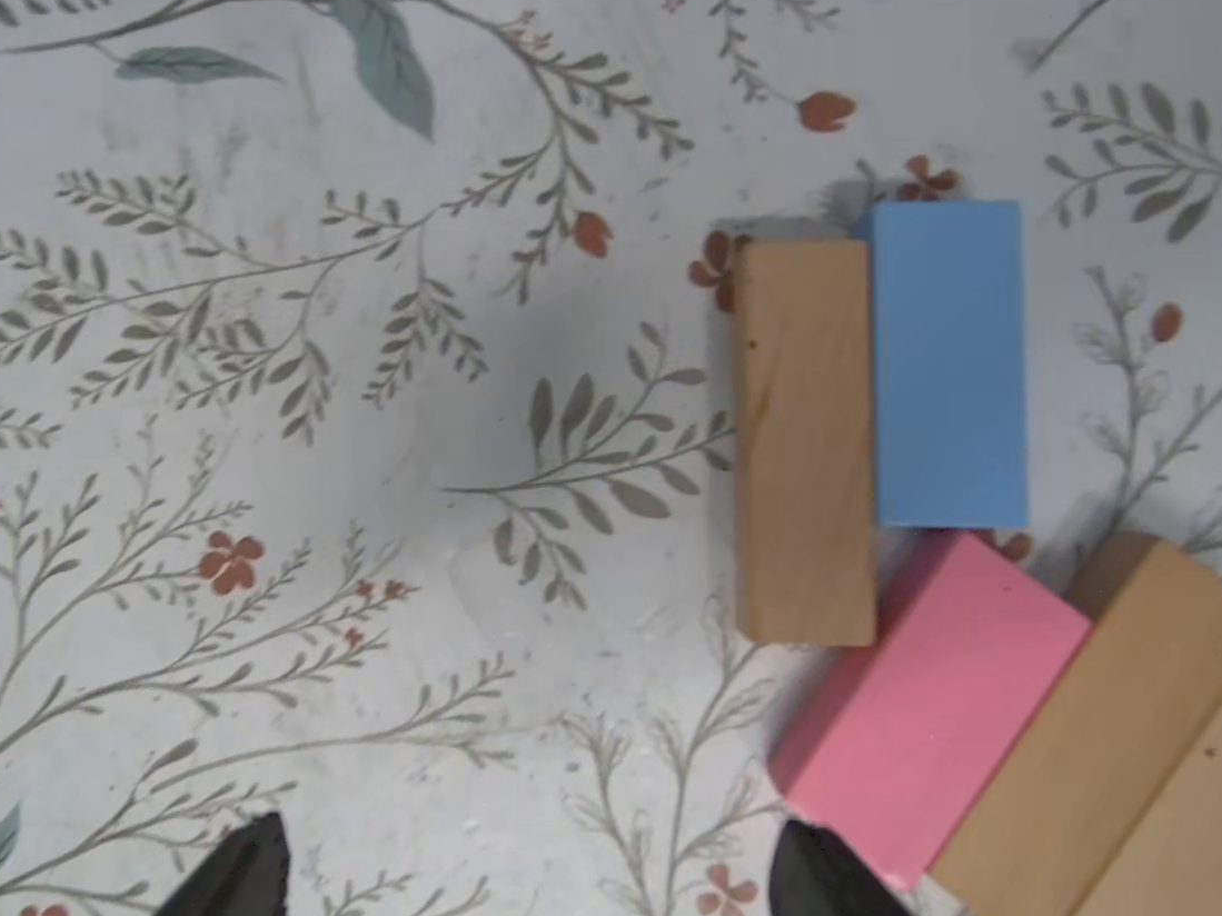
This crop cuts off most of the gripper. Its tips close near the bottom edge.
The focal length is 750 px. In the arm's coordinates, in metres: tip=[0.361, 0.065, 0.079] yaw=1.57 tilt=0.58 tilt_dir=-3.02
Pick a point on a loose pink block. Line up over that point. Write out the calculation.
Loose pink block: at (930, 699)
Going straight down, the gripper lands at: (571, 726)
Offset right in the image ≈ 0.071 m
Offset up in the image ≈ 0.009 m
Image right, in the arm's axes = (cos(yaw), sin(yaw)) = (cos(1.57), sin(1.57)) = (0.001, 1.000)
Image up, in the arm's axes = (-sin(yaw), cos(yaw)) = (-1.000, 0.001)
Move = offset right * image right + offset up * image up = 0.071 * (0.001, 1.000) + 0.009 * (-1.000, 0.001) = (-0.009, 0.071) m
Goal = tip + move = (0.361, 0.065) + (-0.009, 0.071) = (0.352, 0.136) m
Length of the move = sqrt((-0.009)^2 + 0.071^2) = 0.072 m
Lined up before the move (within 0.02 m)? 0.072 >= 0.02, so no
